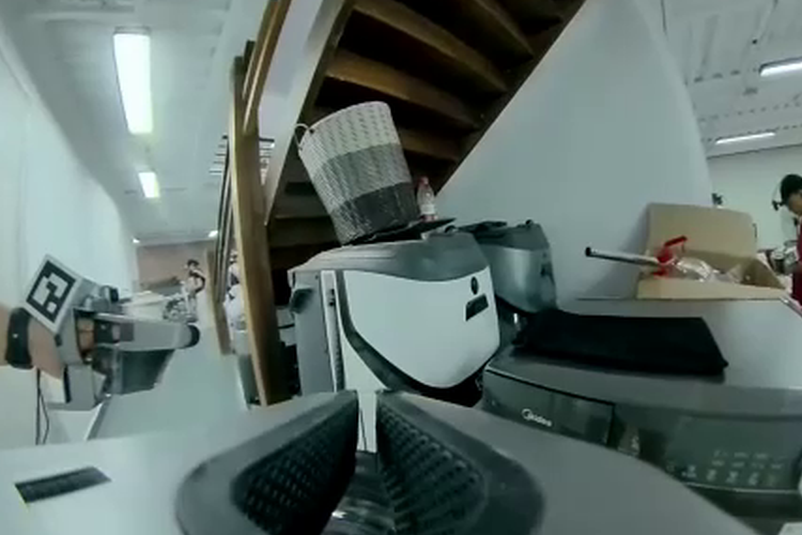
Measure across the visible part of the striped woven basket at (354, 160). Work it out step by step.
Physical span ≈ 33.3 cm
Edges: (314, 187), (403, 157)
Span in pixels = √((403 − 314)² + (187 − 157)²) = 94 px
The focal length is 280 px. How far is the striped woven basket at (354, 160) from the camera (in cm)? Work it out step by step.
Distance = focal length × physical span / span in pixels = 280 × 33.3 / 94 = 99.2 cm
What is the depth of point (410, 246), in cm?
78.4
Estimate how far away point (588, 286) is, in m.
1.38
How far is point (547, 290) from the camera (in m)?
1.27
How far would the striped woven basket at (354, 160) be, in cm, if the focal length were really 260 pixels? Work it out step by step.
Distance = focal length × physical span / span in pixels = 260 × 33.3 / 94 = 92.1 cm
